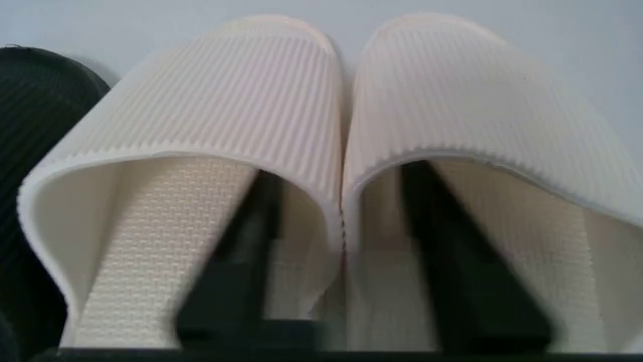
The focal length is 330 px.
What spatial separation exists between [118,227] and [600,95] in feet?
0.95

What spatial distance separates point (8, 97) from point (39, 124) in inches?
0.87

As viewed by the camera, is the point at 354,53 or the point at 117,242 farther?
the point at 354,53

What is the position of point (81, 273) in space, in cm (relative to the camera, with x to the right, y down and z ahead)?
(-9.0, 3.6, 12.1)

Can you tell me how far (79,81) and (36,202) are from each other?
102 millimetres

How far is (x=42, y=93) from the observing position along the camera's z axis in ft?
0.50

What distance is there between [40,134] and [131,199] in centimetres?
4.7

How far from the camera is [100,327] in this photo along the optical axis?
0.379 feet

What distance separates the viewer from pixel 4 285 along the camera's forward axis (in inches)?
4.21

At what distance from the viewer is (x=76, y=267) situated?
0.389 ft

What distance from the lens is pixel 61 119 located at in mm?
145

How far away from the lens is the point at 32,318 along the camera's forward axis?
115 millimetres

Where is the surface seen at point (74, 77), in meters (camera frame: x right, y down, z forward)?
(-0.132, -0.054, 0.172)

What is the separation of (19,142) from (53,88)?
4.4cm

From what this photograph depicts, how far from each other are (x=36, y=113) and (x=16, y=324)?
0.284 feet

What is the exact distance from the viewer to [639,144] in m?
0.20

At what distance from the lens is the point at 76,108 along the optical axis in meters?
0.15

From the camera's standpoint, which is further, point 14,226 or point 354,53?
point 354,53

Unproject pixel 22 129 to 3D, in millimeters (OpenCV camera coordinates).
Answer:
(-122, -20, 131)

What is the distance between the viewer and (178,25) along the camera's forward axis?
0.24m
